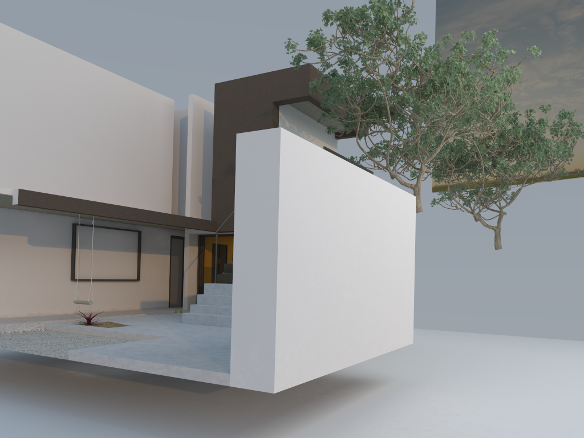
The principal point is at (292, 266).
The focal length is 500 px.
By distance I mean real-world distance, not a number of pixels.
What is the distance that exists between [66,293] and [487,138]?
11.8 m

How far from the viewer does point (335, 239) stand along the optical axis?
5.49 meters

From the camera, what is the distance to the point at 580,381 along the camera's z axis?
8576mm

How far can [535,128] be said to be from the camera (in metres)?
14.0

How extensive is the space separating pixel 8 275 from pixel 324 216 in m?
7.73

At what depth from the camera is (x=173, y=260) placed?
14.2 metres

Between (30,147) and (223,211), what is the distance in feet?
14.4

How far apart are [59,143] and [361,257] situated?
26.5 feet

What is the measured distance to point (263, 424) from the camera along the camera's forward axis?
5660 millimetres

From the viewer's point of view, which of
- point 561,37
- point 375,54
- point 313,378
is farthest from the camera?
point 561,37

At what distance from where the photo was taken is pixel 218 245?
573 inches

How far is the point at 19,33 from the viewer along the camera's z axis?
1020 centimetres

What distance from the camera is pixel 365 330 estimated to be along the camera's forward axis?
247 inches

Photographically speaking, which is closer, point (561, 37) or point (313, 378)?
point (313, 378)

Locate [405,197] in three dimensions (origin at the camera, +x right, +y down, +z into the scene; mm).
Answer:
(1727, -1056, 7643)

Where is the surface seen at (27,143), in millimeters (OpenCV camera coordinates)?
(-5448, -2538, 10377)

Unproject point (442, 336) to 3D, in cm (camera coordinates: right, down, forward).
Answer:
(438, 204, 1467)

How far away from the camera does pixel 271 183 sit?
4.51 meters

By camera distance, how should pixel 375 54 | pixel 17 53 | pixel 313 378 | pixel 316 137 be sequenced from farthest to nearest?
pixel 316 137, pixel 17 53, pixel 375 54, pixel 313 378

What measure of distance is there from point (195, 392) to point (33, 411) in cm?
205

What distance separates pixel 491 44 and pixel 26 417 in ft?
31.3

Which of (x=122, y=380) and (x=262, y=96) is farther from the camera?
(x=262, y=96)

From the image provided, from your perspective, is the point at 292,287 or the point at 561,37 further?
the point at 561,37
